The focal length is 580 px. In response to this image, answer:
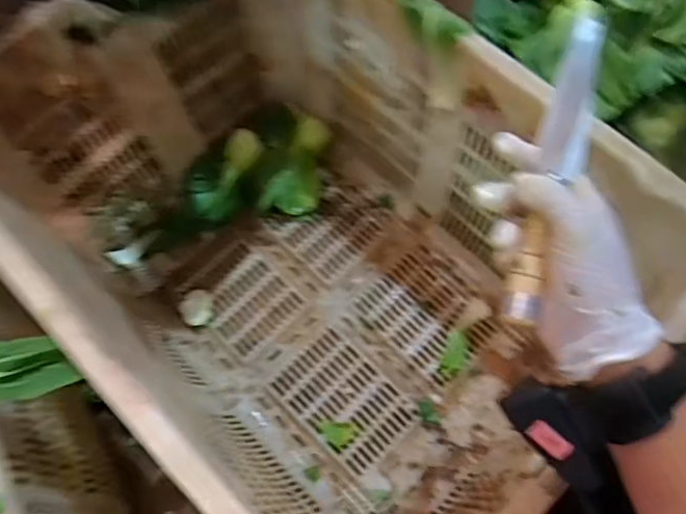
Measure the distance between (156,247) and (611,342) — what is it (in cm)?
73.8

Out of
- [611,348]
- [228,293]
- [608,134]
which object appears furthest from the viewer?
[228,293]

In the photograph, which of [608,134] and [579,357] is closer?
[579,357]

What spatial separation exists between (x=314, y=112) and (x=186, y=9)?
23.4cm

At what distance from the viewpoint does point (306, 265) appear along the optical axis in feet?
2.868

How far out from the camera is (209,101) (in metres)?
0.851

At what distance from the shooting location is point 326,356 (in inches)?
32.14

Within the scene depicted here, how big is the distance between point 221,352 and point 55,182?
30.4 cm

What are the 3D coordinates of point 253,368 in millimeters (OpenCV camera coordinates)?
(-126, 158, 823)

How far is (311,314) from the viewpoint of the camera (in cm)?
84.5

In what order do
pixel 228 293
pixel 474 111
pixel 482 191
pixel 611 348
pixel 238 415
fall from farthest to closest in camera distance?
pixel 228 293 > pixel 238 415 > pixel 474 111 > pixel 482 191 > pixel 611 348

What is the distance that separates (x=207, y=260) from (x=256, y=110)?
249 mm

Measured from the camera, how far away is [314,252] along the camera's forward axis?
2.887 ft

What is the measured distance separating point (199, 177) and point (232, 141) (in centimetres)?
7.3

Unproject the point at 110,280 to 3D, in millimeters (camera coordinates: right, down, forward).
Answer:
(-310, 34, 803)

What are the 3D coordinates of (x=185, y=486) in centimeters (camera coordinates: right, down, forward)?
(-11.6, 17.0, 42.8)

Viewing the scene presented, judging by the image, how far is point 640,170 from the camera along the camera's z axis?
51.4cm

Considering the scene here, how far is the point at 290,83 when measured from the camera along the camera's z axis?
0.910m

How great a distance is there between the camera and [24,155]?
0.710 m

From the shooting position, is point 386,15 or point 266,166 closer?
point 386,15

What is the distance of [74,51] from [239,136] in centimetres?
27.1

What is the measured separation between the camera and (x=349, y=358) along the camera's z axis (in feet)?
2.671
